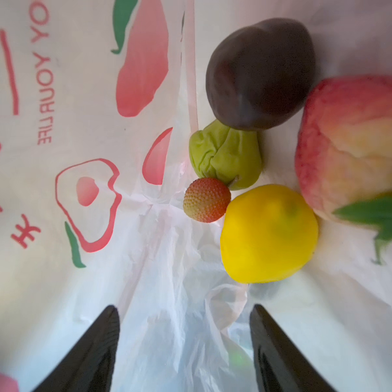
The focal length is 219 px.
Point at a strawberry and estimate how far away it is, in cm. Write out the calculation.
Location: (205, 200)
Opposite edges: (197, 220), (216, 178)
Size in pixels = √((216 − 197)² + (220 − 178)²) = 46 px
Actual size ≈ 3.6 cm
Distance from the camera = focal length × actual size / size in pixels = 219 × 3.6 / 46 = 17.1 cm
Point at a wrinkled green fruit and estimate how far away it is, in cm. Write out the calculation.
Location: (225, 154)
Opposite edges: (189, 144), (263, 166)
Size in pixels = √((263 − 189)² + (166 − 144)²) = 77 px
Actual size ≈ 6.8 cm
Distance from the camera = focal length × actual size / size in pixels = 219 × 6.8 / 77 = 19.3 cm
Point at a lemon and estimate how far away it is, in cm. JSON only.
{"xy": [269, 233], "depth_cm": 13.4}
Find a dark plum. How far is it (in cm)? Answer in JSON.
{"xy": [259, 73], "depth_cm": 11.6}
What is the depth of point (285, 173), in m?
0.17
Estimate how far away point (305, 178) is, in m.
0.09
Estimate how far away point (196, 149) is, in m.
0.20
